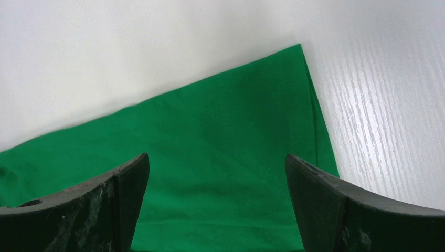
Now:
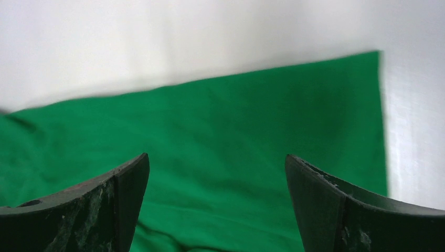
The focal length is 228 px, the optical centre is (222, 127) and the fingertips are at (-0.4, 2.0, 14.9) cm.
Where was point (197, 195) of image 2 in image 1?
[173, 205]
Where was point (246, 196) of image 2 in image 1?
[217, 196]
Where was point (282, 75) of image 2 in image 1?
[226, 79]
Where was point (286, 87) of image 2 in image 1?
[231, 89]
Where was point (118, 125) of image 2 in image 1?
[87, 153]
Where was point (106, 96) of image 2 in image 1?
[72, 126]
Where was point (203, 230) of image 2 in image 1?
[185, 239]
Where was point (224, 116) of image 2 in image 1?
[184, 125]
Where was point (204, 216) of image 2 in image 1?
[183, 225]
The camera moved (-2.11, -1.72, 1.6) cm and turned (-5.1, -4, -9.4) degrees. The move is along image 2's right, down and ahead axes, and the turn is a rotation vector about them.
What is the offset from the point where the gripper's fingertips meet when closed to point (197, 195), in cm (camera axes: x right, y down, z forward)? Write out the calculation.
Same point in image 1: (173, 205)
Lens distortion: small
With the camera's turn undone = (173, 205) rotated by (5.1, 4, 9.4) degrees = (180, 175)
Shift in y = 175 − 195 = -20 px
Pixels from centre = 175 − 127 = 48 px
Depth = (focal length × move down − pixels from centre × move ahead) / shift = (228 × (-1.72) − 48 × 1.6) / (-20) = (-392.16 − 76.8) / (-20) = -468.96 / (-20) = 23.4 cm
Right of the camera = (x − centre x) × depth / focal length = (197 − 222) × 23.4 / 228 = -2.6 cm
Down from the camera = (y − centre y) × depth / focal length = (195 − 127) × 23.4 / 228 = 7.0 cm
Offset = (right, down, depth) − fingertips = (-2.6, 7.0, 23.4) − (-0.4, 2.0, 14.9) = (-2.2, 5.0, 8.5) cm
Between the fingers? no
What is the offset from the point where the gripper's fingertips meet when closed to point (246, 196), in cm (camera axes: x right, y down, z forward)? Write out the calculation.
Same point in image 1: (217, 196)
Lens distortion: small
With the camera's turn undone = (217, 196) rotated by (5.1, 4, 9.4) degrees = (223, 174)
Shift in x = 223 − 246 = -23 px
Pixels from centre = 223 − 222 = 1 px
Depth = (focal length × move right − pixels from centre × move ahead) / shift = (228 × (-2.11) − 1 × 1.6) / (-23) = (-481.08 − 1.6) / (-23) = -482.68 / (-23) = 21.0 cm
Right of the camera = (x − centre x) × depth / focal length = (246 − 222) × 21.0 / 228 = 2.2 cm
Down from the camera = (y − centre y) × depth / focal length = (196 − 127) × 21.0 / 228 = 6.4 cm
Offset = (right, down, depth) − fingertips = (2.2, 6.4, 21.0) − (-0.4, 2.0, 14.9) = (2.6, 4.4, 6.1) cm
Between the fingers? no
